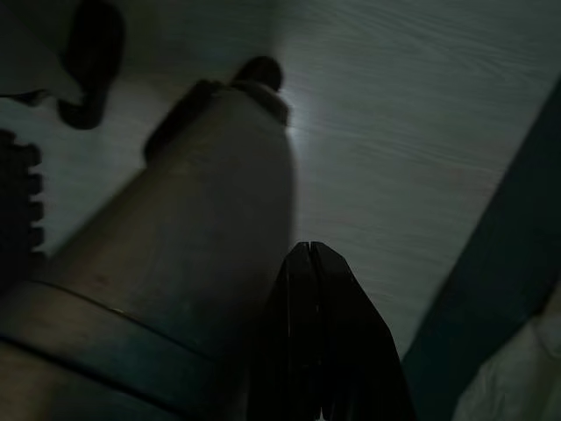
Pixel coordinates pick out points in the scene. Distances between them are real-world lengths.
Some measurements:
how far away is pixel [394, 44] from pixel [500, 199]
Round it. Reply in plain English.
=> Roughly 29 centimeters in a straight line.
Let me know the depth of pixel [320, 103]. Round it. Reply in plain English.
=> Somewhere near 55 centimeters.
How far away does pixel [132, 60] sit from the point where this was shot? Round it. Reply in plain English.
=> I'd say 51 centimeters.
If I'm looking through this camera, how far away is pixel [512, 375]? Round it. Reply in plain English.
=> 47 centimeters from the camera.
